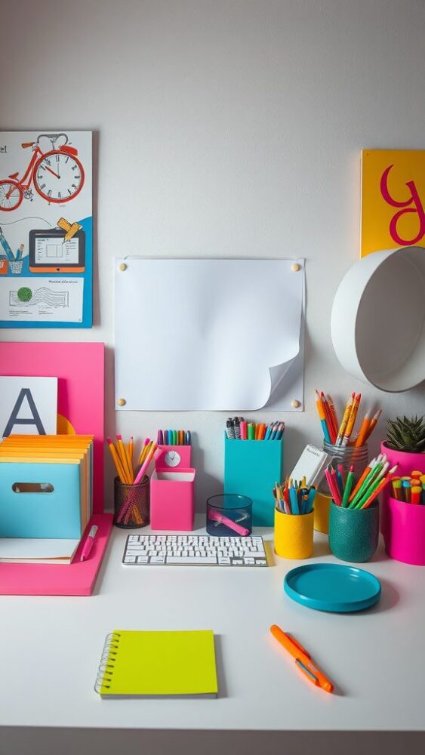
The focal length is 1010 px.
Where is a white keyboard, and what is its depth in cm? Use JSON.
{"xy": [193, 551], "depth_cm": 193.2}
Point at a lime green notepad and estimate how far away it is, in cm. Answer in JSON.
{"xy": [158, 664], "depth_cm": 157.0}
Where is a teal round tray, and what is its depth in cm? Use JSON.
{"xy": [332, 587], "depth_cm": 180.6}
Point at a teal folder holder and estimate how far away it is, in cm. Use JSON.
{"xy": [254, 474], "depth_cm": 210.8}
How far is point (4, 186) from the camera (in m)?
2.095
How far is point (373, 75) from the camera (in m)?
2.073
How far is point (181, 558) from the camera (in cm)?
190.4
